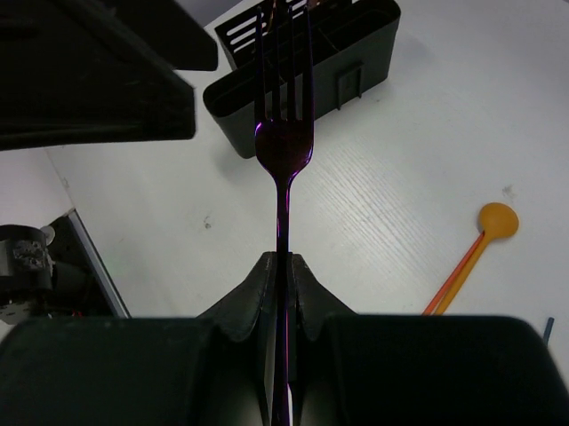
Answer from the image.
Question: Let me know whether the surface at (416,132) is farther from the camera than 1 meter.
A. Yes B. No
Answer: B.

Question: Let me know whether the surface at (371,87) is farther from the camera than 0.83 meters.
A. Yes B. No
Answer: B.

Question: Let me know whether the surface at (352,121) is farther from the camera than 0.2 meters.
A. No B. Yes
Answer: B.

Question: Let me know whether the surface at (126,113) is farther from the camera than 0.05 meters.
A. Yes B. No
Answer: A.

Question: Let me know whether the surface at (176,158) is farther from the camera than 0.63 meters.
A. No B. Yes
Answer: A.

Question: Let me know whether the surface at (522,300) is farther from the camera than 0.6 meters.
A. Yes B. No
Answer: B.

